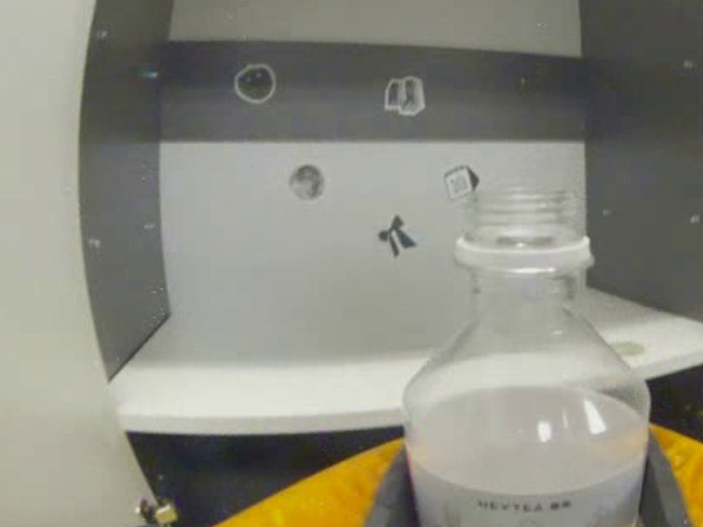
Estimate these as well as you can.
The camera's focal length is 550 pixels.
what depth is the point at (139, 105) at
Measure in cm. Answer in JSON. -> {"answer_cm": 47.3}
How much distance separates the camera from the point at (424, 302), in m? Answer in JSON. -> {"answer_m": 0.648}
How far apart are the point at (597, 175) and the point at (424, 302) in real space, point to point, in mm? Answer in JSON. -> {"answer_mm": 278}
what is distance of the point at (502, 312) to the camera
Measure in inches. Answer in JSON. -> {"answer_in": 4.7}
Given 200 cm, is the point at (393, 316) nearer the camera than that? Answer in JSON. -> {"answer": true}
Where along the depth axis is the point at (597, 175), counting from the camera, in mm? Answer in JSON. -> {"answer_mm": 603}
